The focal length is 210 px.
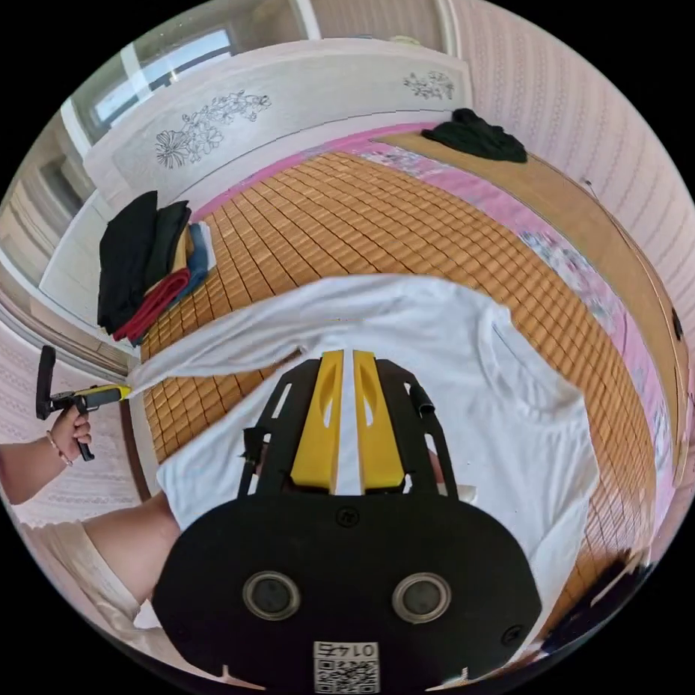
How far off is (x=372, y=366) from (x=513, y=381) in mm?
242

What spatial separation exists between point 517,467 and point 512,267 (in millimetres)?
321

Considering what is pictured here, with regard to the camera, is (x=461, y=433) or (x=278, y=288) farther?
(x=278, y=288)

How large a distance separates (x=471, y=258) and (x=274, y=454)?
1.261 feet

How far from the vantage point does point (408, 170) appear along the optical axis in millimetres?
446

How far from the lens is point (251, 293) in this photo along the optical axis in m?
0.33

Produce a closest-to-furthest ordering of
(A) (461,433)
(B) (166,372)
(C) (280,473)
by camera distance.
(C) (280,473) < (A) (461,433) < (B) (166,372)

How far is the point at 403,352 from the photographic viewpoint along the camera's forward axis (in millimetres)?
254

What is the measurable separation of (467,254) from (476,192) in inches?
10.81

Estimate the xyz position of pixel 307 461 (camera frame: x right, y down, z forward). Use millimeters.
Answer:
(-13, 37, 62)

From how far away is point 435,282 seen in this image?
274 mm

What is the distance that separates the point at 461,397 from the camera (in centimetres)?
22.7

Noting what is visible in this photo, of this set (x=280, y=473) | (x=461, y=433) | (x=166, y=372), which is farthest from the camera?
(x=166, y=372)

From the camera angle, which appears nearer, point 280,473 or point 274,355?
point 280,473

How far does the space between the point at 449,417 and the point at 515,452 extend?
0.349 ft

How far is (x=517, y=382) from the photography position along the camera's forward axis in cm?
21.9

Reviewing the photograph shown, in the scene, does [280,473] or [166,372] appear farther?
[166,372]

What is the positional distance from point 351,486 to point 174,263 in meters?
0.49

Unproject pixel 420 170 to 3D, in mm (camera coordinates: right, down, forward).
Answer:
(206, -498, 442)

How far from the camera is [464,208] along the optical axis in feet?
1.17

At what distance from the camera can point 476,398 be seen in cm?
22.4

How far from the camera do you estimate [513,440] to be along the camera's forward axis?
195 millimetres

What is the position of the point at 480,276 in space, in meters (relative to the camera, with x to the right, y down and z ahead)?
(0.214, -0.115, 0.285)
